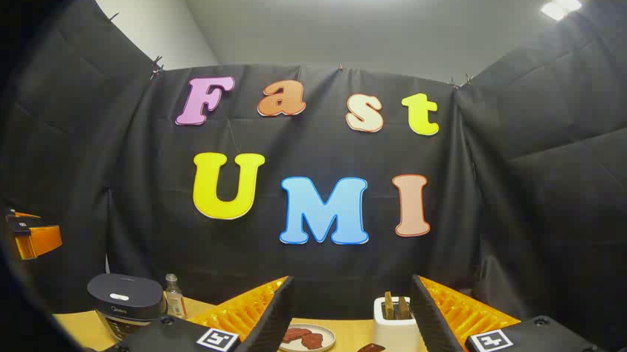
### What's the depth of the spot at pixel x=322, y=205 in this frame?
96 cm, roughly.

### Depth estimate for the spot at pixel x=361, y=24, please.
Estimated at 193 cm.

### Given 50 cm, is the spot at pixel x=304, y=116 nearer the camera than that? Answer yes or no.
no

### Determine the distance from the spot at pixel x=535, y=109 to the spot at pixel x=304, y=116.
I'd say 104 cm.

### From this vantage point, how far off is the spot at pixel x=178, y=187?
Roughly 97 cm from the viewpoint.

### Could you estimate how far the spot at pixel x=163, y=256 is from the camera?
The spot at pixel x=163, y=256 sits about 89 cm away.

